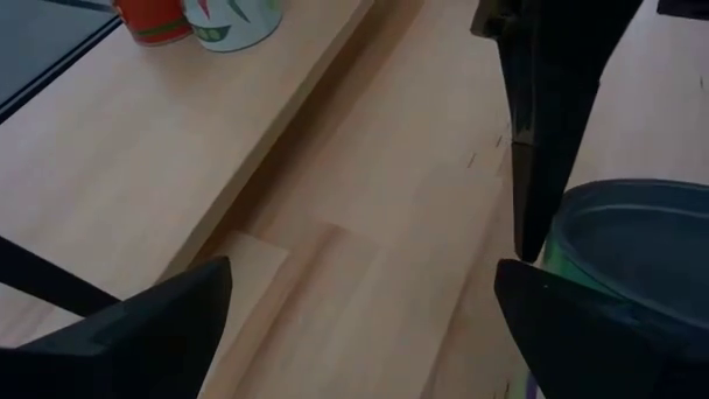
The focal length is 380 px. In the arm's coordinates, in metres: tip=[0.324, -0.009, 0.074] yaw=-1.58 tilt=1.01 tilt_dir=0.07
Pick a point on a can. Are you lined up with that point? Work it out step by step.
Can: at (632, 238)
Spot straight below the gripper: (384, 361)
Error right in the image ≈ 0.078 m
Error up in the image ≈ 0.011 m
Image right, in the arm's axes = (cos(yaw), sin(yaw)) = (cos(-1.58), sin(-1.58)) = (-0.009, -1.000)
Image up, in the arm's axes = (-sin(yaw), cos(yaw)) = (1.000, -0.009)
Move = error right × image right + error up × image up = 0.078 × (-0.009, -1.000) + 0.011 × (1.000, -0.009) = (0.010, -0.078) m
New position = tip + move = (0.324, -0.009) + (0.010, -0.078) = (0.334, -0.087) m
Distance to move = √(0.010² + (-0.078)²) = 0.079 m
Lined up (within 0.02 m)? 0.079 ≥ 0.02, so no
